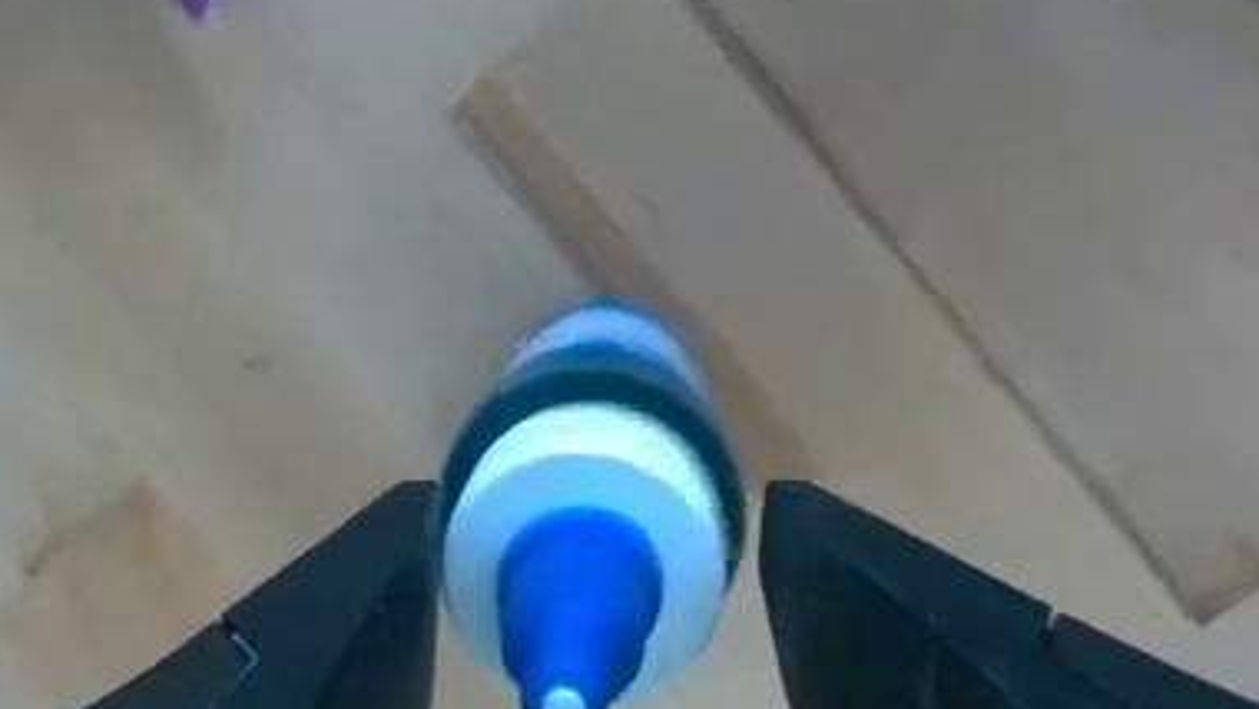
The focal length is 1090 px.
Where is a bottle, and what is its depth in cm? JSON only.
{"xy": [588, 482], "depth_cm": 9.7}
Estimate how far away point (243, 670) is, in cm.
6.8
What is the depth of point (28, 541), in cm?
21.2
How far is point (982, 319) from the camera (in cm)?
18.7
